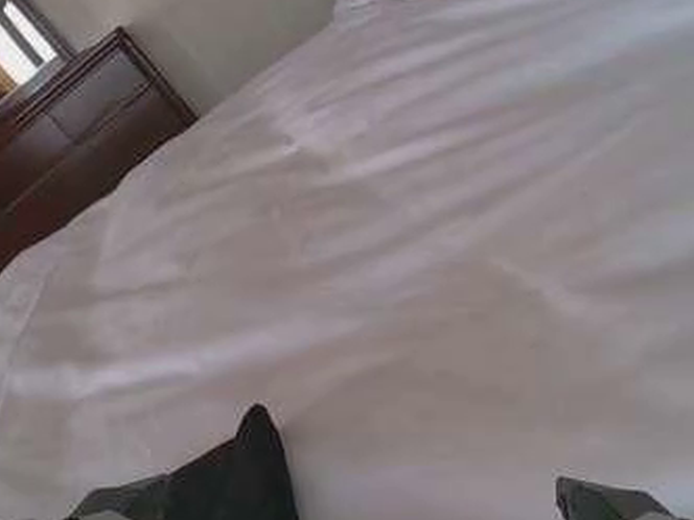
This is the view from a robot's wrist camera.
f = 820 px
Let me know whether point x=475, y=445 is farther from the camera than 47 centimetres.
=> No.
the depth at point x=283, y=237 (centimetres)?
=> The camera is 62.6 centimetres from point x=283, y=237.
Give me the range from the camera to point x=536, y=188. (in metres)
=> Roughly 0.432 metres from the viewpoint.
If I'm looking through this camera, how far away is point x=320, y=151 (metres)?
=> 0.761 metres or so.
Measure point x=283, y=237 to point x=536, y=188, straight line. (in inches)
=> approx 9.6 inches
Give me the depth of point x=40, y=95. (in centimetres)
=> Around 290.7 centimetres.
